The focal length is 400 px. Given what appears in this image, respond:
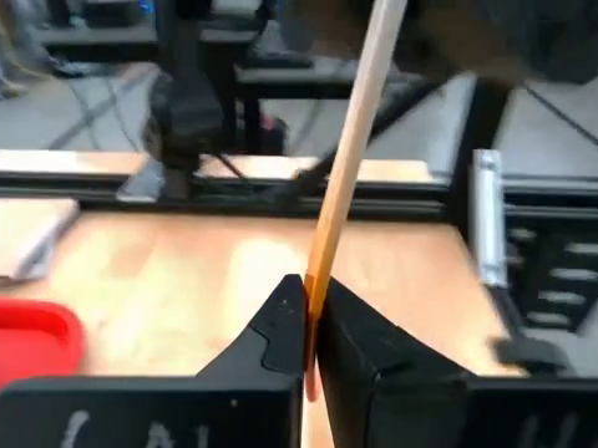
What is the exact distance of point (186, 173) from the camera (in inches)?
20.84

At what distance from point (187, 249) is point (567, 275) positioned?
1.671 ft

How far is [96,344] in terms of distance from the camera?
1.198 ft

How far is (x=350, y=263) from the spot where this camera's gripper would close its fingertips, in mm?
369

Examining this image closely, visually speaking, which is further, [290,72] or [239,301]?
[290,72]

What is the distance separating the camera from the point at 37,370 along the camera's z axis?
0.334 meters

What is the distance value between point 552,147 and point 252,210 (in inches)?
108.65

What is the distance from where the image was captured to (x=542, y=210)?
1.787 feet

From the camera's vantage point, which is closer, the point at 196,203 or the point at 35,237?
the point at 35,237

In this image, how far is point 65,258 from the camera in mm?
462

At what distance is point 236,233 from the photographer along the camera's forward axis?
51.5cm

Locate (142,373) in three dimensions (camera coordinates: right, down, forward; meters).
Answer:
(-0.137, 0.131, 0.341)

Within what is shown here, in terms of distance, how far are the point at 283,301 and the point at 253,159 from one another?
60.4 cm

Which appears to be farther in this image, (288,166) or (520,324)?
(288,166)

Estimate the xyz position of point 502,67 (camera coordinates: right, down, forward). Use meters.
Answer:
(0.049, -0.038, 0.100)

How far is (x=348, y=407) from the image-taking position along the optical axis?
0.073 metres

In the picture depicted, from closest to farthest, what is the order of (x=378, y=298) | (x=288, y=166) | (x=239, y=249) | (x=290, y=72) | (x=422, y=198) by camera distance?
(x=378, y=298) < (x=239, y=249) < (x=422, y=198) < (x=288, y=166) < (x=290, y=72)

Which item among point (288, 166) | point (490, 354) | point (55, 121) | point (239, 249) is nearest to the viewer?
point (490, 354)

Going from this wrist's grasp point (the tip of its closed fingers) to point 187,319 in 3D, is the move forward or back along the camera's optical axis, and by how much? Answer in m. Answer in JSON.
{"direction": "forward", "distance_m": 0.284}

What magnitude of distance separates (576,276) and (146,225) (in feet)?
1.919

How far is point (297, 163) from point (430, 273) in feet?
0.972

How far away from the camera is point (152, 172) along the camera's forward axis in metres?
0.585

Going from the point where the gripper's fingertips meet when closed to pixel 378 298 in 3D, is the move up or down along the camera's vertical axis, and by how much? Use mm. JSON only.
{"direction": "down", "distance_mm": 58}

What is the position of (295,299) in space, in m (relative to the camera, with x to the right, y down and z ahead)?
(-0.001, 0.016, 0.087)

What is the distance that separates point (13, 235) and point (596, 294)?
0.769m

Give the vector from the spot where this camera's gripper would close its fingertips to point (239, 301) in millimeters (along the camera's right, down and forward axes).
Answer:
(-65, 61, 308)

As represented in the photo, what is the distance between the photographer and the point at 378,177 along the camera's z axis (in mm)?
641
